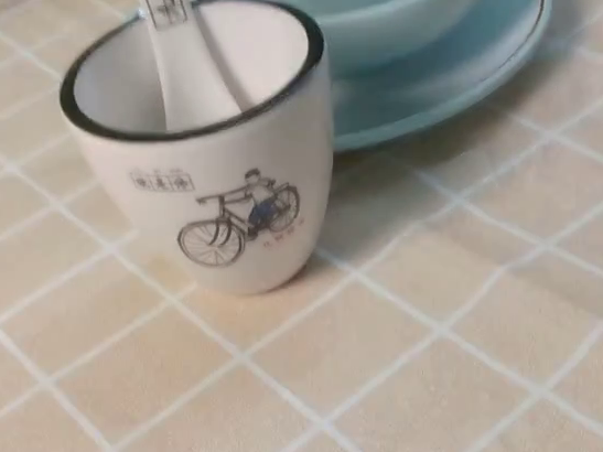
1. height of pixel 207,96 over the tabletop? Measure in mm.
51 mm.
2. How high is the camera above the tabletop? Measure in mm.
215 mm.
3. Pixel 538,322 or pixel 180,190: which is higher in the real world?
Pixel 180,190.
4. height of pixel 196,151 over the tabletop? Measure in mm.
70 mm.
